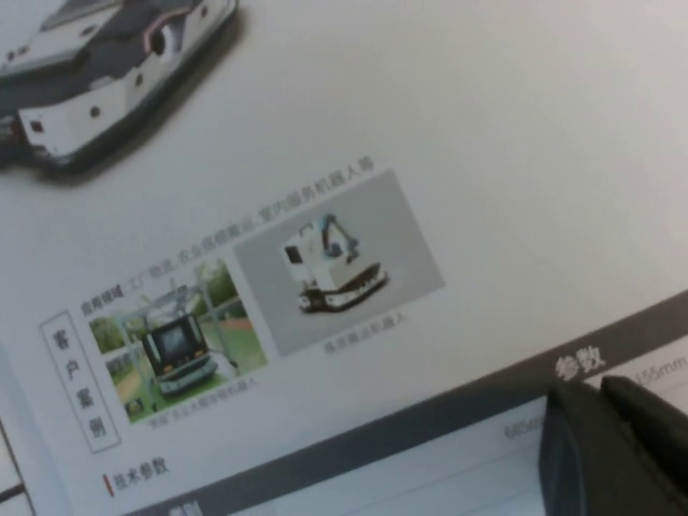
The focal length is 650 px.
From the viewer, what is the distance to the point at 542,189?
0.129 meters

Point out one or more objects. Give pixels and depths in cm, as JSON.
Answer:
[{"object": "book", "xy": [430, 161], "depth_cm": 13.6}]

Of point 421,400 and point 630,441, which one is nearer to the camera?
point 630,441

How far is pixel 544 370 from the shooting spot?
12.6cm

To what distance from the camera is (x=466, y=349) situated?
129 mm

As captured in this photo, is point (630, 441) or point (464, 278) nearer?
point (630, 441)

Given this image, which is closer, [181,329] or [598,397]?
[598,397]

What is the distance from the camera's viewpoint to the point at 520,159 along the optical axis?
5.16 inches

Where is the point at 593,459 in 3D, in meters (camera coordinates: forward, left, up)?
(0.086, -0.033, -0.025)

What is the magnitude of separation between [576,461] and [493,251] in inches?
1.94

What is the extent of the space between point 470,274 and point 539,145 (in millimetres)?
29

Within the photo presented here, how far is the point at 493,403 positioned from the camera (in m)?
0.126

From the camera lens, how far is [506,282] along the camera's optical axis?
12.9 centimetres

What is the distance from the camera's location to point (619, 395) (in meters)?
0.104

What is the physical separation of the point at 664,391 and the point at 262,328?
8.0cm

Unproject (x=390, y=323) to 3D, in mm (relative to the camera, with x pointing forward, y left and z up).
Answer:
(133, -10, -12)

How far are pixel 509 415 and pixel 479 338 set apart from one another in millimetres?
16

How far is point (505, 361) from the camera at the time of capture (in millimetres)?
127
